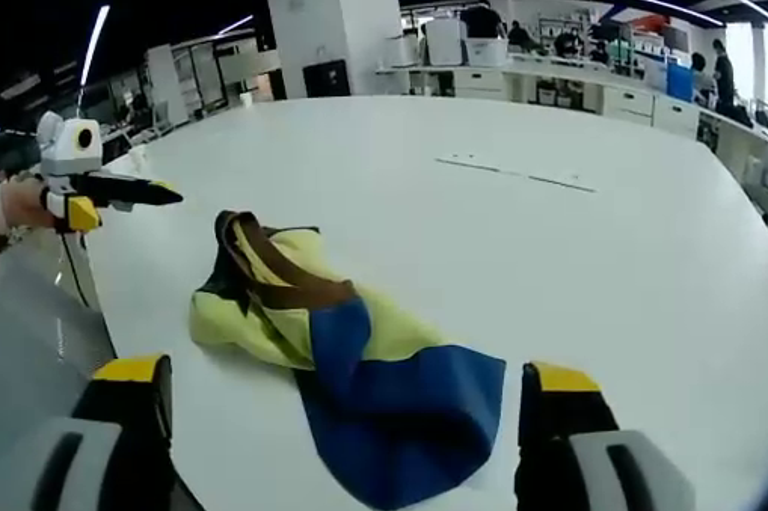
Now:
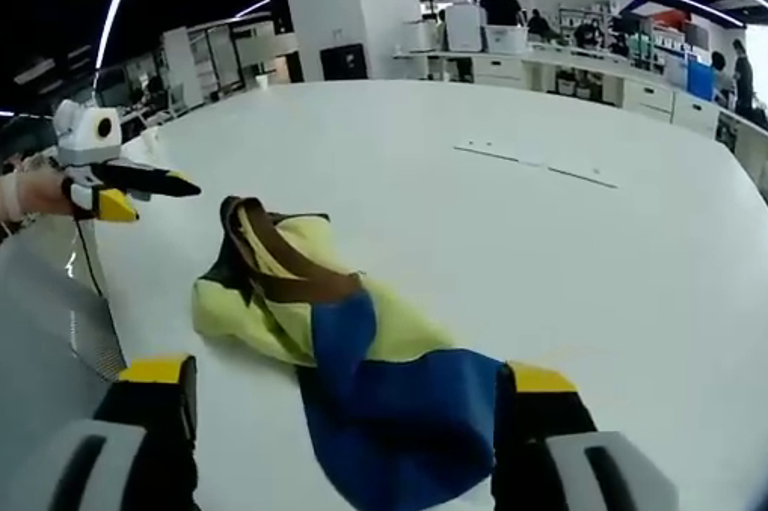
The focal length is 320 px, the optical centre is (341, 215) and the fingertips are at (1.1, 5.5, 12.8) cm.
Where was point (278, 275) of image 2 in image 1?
[273, 283]
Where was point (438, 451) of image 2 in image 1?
[436, 441]
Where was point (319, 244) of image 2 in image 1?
[311, 255]
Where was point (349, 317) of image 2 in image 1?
[344, 320]
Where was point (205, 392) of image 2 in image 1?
[187, 393]
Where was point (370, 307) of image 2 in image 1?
[364, 311]
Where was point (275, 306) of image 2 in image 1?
[273, 313]
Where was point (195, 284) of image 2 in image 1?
[193, 296]
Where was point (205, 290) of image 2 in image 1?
[203, 301]
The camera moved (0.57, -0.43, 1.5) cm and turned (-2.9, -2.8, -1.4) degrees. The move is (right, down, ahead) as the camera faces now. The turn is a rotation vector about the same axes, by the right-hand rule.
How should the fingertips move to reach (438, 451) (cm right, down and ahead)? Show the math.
Match in image 1: (436, 441)
Lens distortion: too large to triangulate
Estimated depth ≈ 13.5 cm
Right of the camera ≈ 5.3 cm
Down from the camera ≈ 13.0 cm
From the fingertips = (right, down, depth) − fingertips = (5.3, 13.0, 13.5) − (1.1, 5.5, 12.8) = (4.2, 7.5, 0.7) cm
Would the fingertips close on that exact spot? no
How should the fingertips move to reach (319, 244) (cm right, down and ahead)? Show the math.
Match in image 1: (311, 255)
Lens distortion: small
With the camera's turn undone = (311, 255) rotated by (2.9, 2.8, 1.4) degrees = (326, 238)
Parallax in x = 326 − 319 = 7 px, too small to triangulate
Estimated depth ≈ 29.5 cm
Right of the camera = (x − centre x) × depth ÷ focal length = (319 − 341) × 29.5 ÷ 320 = -2.0 cm
Down from the camera = (y − centre y) × depth ÷ focal length = (244 − 215) × 29.5 ÷ 320 = 2.7 cm
From the fingertips = (right, down, depth) − fingertips = (-2.0, 2.7, 29.5) − (1.1, 5.5, 12.8) = (-3.1, -2.8, 16.7) cm
Would the fingertips close on that exact spot? no
